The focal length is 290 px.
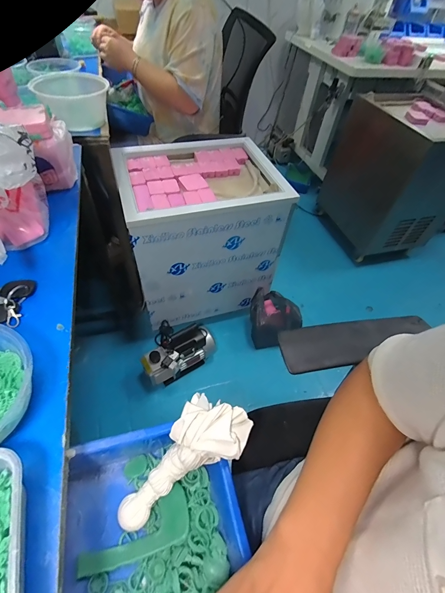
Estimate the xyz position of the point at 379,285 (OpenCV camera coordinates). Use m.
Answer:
(0.875, -0.059, 1.594)

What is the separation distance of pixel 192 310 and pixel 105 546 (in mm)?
823

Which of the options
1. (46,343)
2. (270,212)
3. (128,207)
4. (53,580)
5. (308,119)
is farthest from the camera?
(308,119)

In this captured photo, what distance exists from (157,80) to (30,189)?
70.8cm

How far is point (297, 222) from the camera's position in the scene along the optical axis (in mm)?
1680

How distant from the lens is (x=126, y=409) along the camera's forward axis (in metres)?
0.97

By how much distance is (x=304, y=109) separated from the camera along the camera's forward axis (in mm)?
2044

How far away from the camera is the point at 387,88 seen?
153.1cm

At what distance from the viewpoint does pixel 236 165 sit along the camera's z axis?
98.7 cm

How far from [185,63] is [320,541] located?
1137mm

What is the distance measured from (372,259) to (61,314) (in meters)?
1.54

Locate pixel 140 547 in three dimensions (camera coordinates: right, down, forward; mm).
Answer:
(-98, 301, 342)

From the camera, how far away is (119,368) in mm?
1047

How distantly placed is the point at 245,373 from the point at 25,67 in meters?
1.18

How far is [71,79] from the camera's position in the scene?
2.223 feet

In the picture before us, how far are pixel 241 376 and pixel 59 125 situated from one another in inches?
37.16

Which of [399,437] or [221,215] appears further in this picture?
[221,215]

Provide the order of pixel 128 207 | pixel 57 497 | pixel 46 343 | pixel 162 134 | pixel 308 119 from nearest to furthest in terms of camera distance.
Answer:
pixel 57 497 < pixel 46 343 < pixel 128 207 < pixel 162 134 < pixel 308 119

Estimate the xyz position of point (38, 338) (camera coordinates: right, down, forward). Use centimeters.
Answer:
(-22.0, 5.1, 34.2)

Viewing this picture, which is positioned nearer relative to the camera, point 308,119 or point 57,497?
point 57,497

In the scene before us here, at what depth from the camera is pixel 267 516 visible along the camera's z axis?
374mm

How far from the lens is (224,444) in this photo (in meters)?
0.35

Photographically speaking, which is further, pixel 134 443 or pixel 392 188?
pixel 392 188
